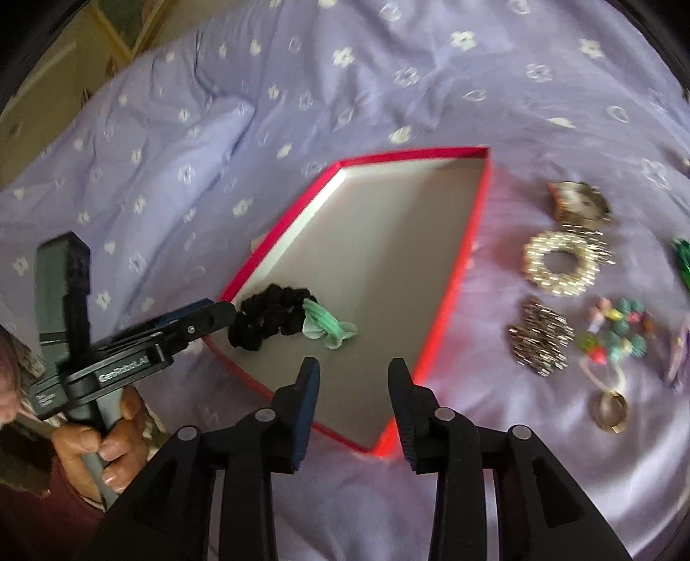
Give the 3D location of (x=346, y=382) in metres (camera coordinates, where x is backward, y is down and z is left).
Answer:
(-0.169, 0.056, 0.003)

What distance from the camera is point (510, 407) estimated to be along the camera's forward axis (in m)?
0.115

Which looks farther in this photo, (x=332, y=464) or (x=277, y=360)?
(x=277, y=360)

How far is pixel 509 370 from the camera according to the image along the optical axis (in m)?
0.128

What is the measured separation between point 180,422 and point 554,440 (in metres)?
0.307

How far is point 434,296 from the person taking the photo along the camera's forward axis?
177mm

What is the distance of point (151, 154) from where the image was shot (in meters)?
0.528

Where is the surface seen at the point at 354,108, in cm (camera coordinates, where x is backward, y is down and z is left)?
(-40.4, -35.0, -0.7)

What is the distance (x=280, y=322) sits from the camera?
8.11 inches

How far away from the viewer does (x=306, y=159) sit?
16.05 inches

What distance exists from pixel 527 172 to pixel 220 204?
1.722ft

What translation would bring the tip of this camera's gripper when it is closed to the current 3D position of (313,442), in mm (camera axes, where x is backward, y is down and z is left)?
(-6, 47, 23)

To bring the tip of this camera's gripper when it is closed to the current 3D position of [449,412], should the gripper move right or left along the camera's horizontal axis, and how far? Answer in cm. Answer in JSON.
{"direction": "right", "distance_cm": 3.1}

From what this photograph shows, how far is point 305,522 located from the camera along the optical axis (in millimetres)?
98

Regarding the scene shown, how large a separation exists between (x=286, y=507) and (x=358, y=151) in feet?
1.392

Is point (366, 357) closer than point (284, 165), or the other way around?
point (366, 357)

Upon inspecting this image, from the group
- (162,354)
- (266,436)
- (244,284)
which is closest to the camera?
(266,436)

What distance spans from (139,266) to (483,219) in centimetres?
64.6

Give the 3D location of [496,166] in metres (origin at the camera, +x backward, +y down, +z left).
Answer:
(-0.225, -0.137, -0.153)

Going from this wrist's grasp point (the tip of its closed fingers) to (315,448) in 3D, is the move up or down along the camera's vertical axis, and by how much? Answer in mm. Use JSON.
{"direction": "down", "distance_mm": 49}

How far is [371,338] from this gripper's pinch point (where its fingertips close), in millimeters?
54

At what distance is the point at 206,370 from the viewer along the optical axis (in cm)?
22.4

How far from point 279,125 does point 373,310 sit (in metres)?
0.552

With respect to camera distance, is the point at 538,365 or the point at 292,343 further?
the point at 292,343

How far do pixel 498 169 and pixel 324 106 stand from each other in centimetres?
40.5

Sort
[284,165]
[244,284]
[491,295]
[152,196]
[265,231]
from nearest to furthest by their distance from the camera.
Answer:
[491,295] < [244,284] < [265,231] < [284,165] < [152,196]

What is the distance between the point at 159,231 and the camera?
19.24 inches
